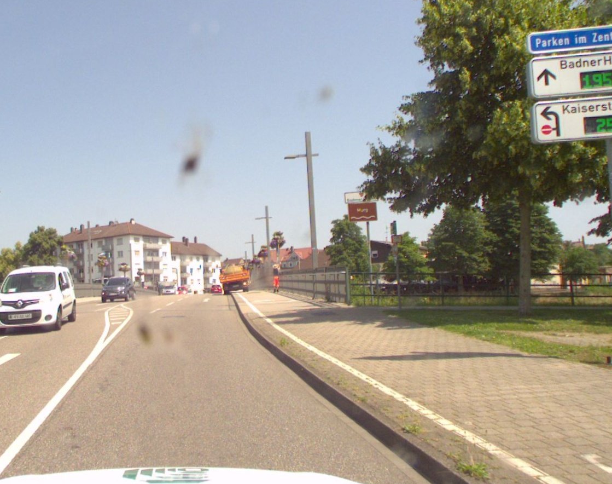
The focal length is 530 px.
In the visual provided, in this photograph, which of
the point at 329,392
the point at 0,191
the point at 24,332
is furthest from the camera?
the point at 0,191

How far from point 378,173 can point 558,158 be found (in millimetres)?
4026

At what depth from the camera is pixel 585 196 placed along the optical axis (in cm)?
1323

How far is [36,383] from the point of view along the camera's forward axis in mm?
6311

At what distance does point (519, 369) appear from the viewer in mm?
7135

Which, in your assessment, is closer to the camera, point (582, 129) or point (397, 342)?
point (582, 129)

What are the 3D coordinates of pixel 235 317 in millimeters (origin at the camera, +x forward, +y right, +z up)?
(16188, -2229, -2281)

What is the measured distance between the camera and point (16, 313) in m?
12.5

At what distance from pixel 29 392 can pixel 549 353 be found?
6.80 metres

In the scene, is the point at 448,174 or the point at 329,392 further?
the point at 448,174

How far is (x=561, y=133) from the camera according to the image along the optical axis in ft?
25.2

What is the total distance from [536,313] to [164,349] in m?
8.97

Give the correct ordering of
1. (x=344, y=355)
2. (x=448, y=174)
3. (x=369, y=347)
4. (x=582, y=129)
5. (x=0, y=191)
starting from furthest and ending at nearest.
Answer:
(x=0, y=191)
(x=448, y=174)
(x=369, y=347)
(x=344, y=355)
(x=582, y=129)

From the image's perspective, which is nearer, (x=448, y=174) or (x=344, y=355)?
(x=344, y=355)

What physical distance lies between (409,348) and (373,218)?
31.9 ft

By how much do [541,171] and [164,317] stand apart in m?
10.6

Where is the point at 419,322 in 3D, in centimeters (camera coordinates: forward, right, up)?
(1190, 214, -165)

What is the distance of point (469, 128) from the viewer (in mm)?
13076

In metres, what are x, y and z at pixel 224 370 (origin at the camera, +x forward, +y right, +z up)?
(7.62, -1.21, -1.85)

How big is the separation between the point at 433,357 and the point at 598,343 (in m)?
2.31

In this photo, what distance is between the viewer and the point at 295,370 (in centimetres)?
802

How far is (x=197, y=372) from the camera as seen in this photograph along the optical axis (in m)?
7.49

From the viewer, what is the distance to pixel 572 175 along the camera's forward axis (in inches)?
452
